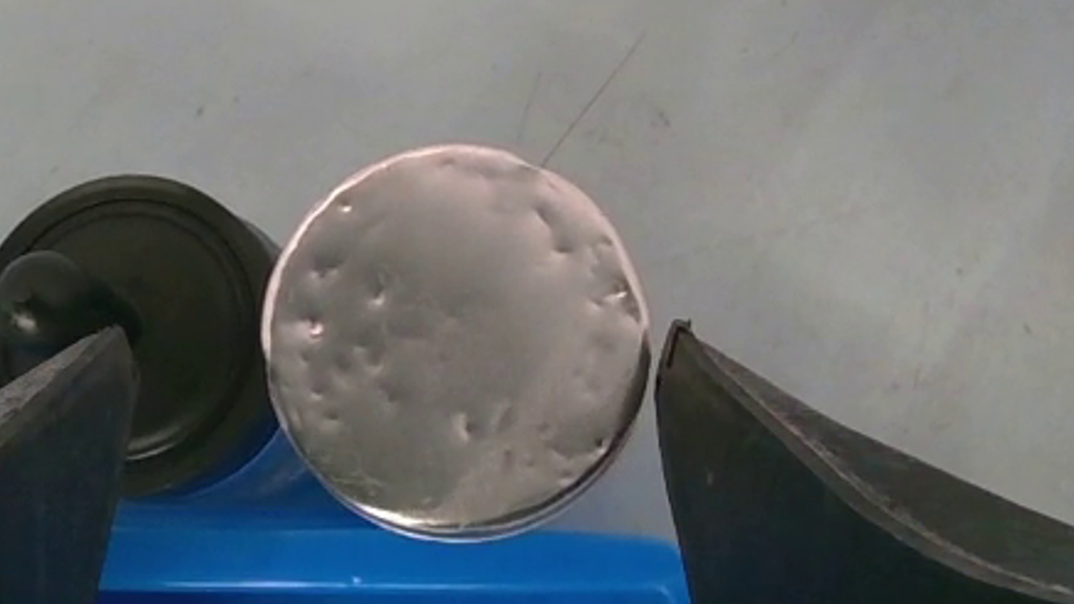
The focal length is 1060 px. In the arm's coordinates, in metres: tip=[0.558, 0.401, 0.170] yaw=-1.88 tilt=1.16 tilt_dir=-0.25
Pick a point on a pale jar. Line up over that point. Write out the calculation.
Pale jar: at (460, 340)
Where the gripper would land: (394, 364)
Offset right in the image: about 0.010 m
Offset up in the image: about 0.003 m
Image right, in the arm's axes = (cos(yaw), sin(yaw)) = (cos(-1.88), sin(-1.88)) = (-0.304, -0.953)
Image up, in the arm's axes = (-sin(yaw), cos(yaw)) = (0.953, -0.304)
Move = offset right * image right + offset up * image up = 0.010 * (-0.304, -0.953) + 0.003 * (0.953, -0.304) = (0.000, -0.010) m
Target = tip + move = (0.558, 0.401) + (0.000, -0.010) = (0.558, 0.391) m
Length of the move = sqrt(0.000^2 + (-0.010)^2) = 0.010 m
Lined up to begin with (within 0.02 m)? 0.010 < 0.02, so yes
